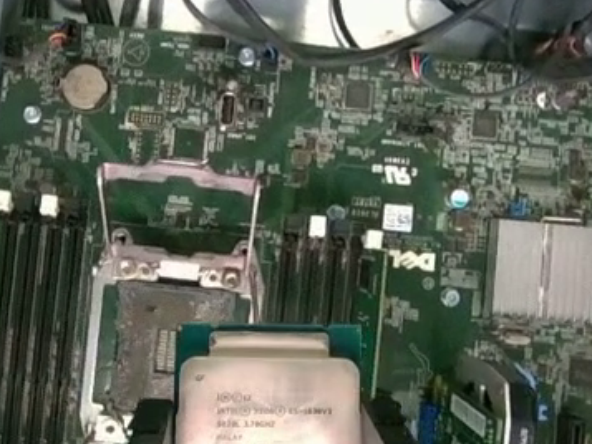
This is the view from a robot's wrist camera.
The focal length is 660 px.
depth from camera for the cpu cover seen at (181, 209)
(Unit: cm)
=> 29.2 centimetres
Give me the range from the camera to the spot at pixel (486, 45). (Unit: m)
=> 0.315 metres
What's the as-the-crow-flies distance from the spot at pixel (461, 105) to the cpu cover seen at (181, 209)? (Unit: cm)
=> 13.5 centimetres
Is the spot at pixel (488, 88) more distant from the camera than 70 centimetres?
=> no
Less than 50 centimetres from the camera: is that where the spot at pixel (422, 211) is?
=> yes
